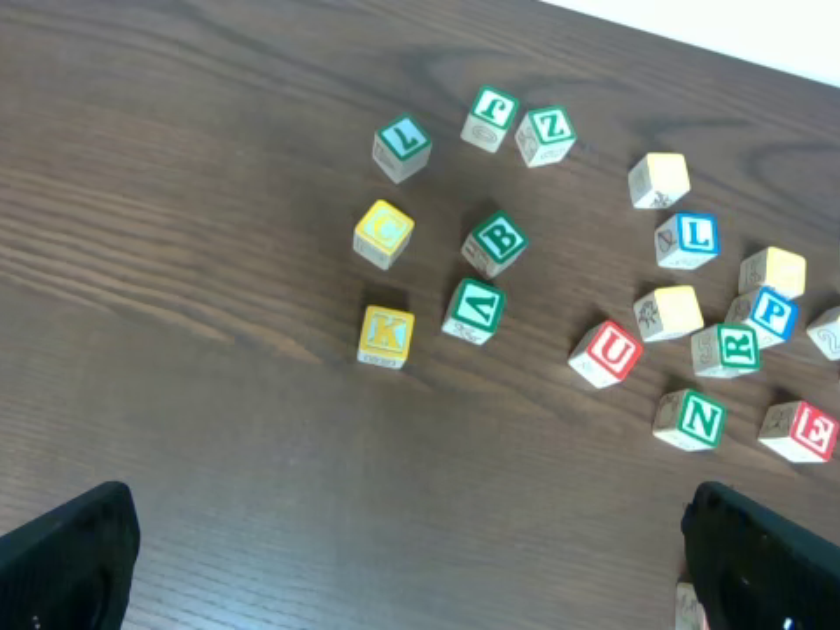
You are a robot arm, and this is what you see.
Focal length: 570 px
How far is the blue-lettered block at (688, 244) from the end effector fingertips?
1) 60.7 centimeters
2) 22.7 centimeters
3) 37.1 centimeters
3
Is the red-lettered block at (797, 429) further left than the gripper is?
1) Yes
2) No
2
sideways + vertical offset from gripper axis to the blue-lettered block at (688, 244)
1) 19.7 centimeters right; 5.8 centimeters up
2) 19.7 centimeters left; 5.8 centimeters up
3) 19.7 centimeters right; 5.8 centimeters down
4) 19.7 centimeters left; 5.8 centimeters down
3
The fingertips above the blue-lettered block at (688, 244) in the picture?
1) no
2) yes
1
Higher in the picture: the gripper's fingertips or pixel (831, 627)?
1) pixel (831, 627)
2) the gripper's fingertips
2
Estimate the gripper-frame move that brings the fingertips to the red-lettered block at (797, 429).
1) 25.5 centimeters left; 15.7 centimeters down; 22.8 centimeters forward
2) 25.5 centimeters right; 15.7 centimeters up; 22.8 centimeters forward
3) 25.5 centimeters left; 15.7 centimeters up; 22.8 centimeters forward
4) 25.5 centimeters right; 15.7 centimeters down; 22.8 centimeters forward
4
